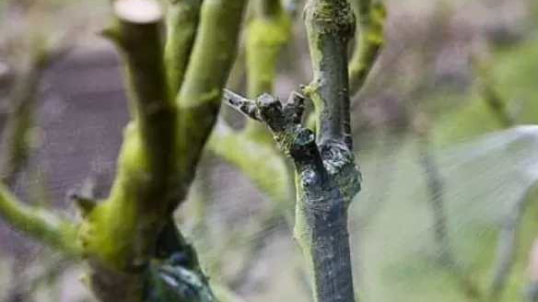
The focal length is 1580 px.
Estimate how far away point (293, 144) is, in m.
0.862
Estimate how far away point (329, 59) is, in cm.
89.7
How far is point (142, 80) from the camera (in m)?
0.907
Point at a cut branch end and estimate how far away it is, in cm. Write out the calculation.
Position in the image: (137, 8)
Opposite edges: (112, 4), (163, 13)
Span in pixels = √((163 - 112)² + (13 - 4)²) = 52 px
Actual span ≈ 2.9 cm
Distance from the camera = focal length × actual span / span in pixels = 1580 × 2.9 / 52 = 88.1 cm
